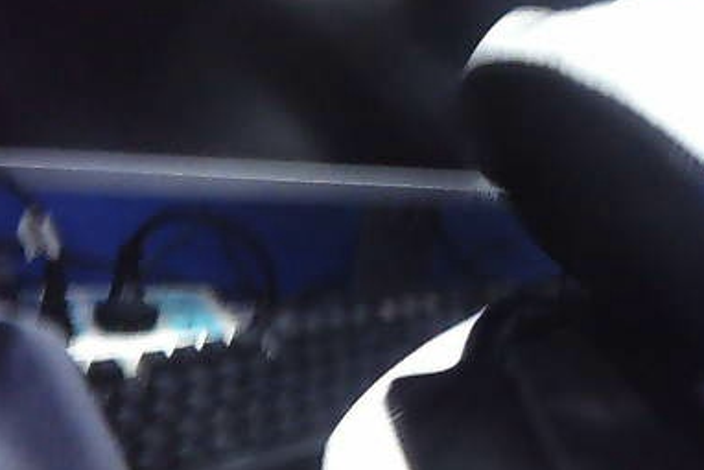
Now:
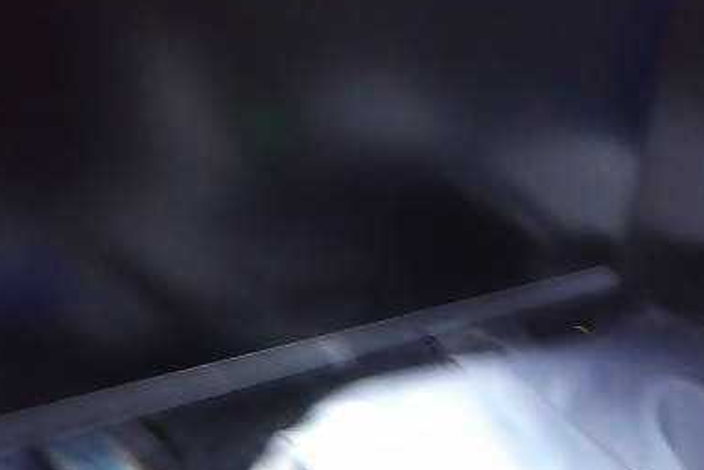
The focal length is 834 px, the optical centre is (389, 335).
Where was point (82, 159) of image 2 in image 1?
out of view
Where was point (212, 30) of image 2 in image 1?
out of view
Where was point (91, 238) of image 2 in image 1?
out of view
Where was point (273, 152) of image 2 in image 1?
out of view
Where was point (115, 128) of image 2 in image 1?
out of view
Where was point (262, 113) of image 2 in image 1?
out of view
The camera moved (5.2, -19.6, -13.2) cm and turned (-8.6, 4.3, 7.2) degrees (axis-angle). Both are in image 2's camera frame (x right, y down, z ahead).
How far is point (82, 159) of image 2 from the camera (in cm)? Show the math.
Match in image 1: out of view, so can't triangulate
Depth by eye ≈ 48.0 cm
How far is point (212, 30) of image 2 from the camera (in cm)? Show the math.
Match in image 1: out of view, so can't triangulate
Depth by eye ≈ 48.3 cm
